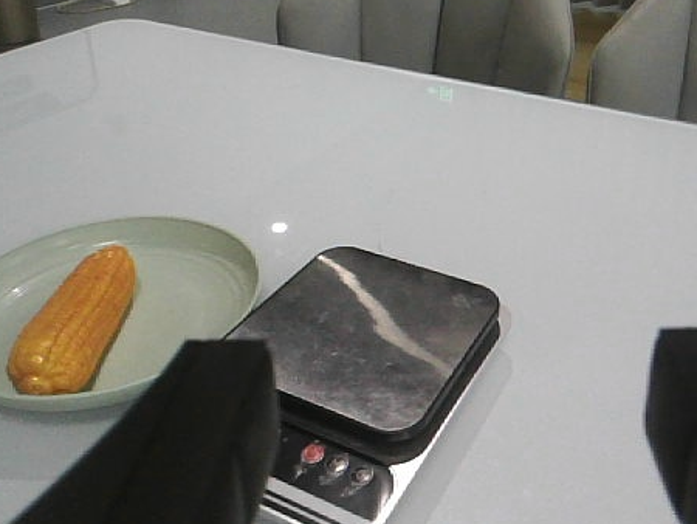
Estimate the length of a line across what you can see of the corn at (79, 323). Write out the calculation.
True span ≈ 4.3 cm
Edges: (45, 305), (110, 340)
Span in pixels = √((110 - 45)² + (340 - 305)²) = 74 px
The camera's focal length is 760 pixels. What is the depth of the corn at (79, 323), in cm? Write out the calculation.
Distance = focal length × true span / span in pixels = 760 × 4.3 / 74 = 44.2 cm
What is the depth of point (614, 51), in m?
1.078
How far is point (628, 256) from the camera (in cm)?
61.2
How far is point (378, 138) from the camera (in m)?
0.796
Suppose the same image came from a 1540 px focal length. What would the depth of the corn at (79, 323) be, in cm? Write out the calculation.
Distance = focal length × true span / span in pixels = 1540 × 4.3 / 74 = 89.5 cm
